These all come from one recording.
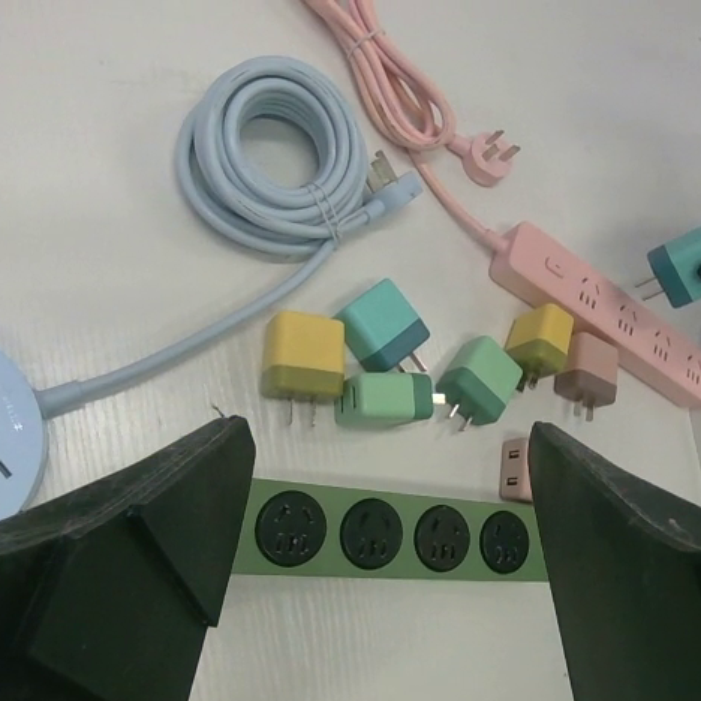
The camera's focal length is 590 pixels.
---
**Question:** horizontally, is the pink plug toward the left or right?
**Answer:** right

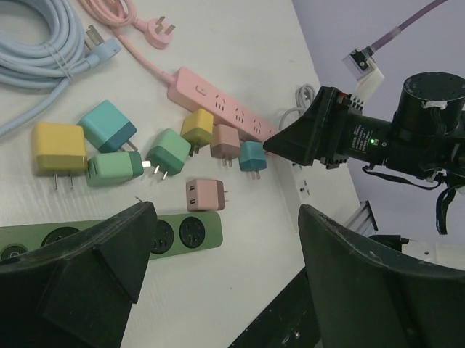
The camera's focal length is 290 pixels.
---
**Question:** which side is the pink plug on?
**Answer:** left

